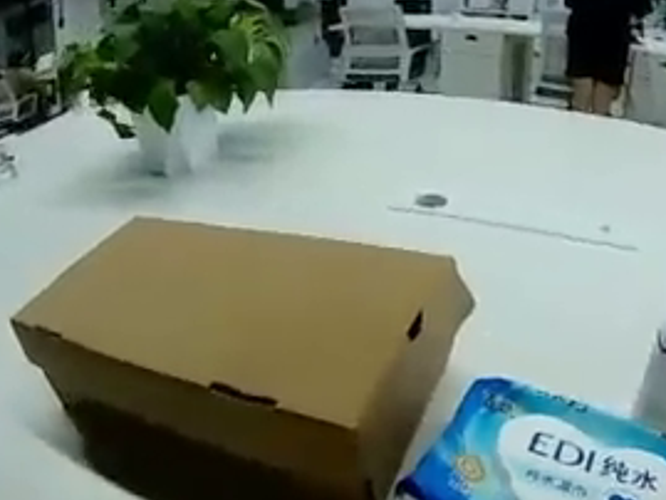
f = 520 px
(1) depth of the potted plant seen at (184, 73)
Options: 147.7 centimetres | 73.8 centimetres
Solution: 73.8 centimetres
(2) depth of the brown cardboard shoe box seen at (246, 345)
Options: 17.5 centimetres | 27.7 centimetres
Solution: 27.7 centimetres
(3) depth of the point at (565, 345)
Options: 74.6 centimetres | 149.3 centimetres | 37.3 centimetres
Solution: 37.3 centimetres
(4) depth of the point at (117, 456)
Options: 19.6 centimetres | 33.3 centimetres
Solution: 33.3 centimetres
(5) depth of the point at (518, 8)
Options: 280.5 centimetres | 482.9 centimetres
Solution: 482.9 centimetres
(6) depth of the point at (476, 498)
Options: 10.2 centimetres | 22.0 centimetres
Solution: 22.0 centimetres
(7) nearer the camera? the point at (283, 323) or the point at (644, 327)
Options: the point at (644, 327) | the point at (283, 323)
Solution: the point at (283, 323)
